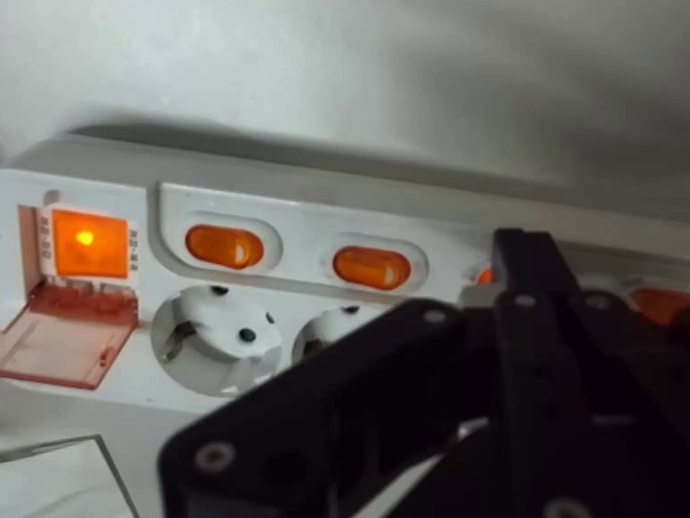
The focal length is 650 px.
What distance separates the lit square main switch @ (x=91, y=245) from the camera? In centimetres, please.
18.7 centimetres from the camera.
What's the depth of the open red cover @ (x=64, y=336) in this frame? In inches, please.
Maybe 7.2 inches.
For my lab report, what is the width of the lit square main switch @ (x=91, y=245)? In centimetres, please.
Somewhere near 2.3 centimetres.
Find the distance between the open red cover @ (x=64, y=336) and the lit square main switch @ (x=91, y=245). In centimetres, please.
Just about 2.6 centimetres.
